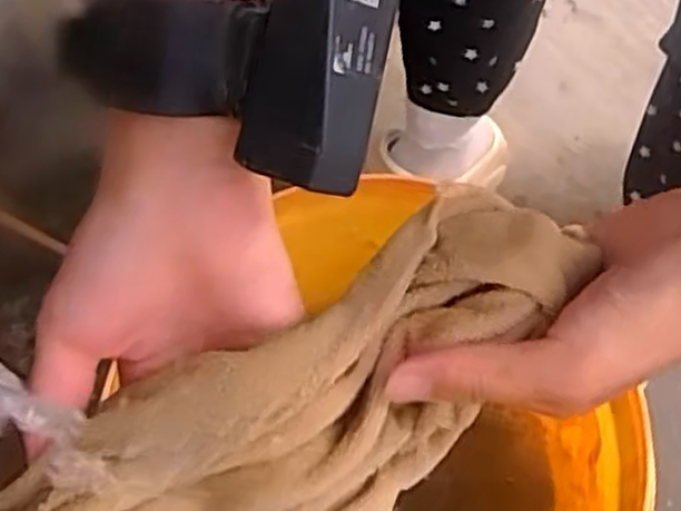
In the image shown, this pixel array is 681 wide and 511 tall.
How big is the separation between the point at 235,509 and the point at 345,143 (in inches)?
4.55

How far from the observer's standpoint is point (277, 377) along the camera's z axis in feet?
0.88

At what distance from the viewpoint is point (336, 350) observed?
0.27 metres

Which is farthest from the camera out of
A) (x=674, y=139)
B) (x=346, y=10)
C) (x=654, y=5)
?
(x=654, y=5)

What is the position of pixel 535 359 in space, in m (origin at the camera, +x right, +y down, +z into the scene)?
(0.059, 0.030, 0.260)

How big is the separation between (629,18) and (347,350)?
0.85m

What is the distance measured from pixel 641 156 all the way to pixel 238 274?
52.9 centimetres

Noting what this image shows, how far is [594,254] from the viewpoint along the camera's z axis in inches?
11.60

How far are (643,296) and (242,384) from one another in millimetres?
123

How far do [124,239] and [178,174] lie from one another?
26 mm

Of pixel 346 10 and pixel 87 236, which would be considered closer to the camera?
pixel 346 10

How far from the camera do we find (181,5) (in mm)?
252

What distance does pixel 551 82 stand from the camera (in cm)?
92.1

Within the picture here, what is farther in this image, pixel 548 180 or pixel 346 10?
pixel 548 180

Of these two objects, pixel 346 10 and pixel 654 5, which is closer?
pixel 346 10

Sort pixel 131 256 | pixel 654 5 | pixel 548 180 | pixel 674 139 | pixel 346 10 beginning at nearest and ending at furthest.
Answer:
1. pixel 346 10
2. pixel 131 256
3. pixel 674 139
4. pixel 548 180
5. pixel 654 5

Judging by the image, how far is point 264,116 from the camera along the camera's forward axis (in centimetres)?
24.6

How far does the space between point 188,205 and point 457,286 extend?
9.1 centimetres

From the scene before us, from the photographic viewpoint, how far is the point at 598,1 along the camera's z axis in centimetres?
99.5

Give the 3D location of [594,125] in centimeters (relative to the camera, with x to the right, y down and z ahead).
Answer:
(27.7, -14.2, 91.4)

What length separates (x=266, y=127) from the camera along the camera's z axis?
24.6 cm

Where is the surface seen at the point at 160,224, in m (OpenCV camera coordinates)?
(-0.054, -0.010, 0.271)

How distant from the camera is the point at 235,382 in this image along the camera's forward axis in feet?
0.89
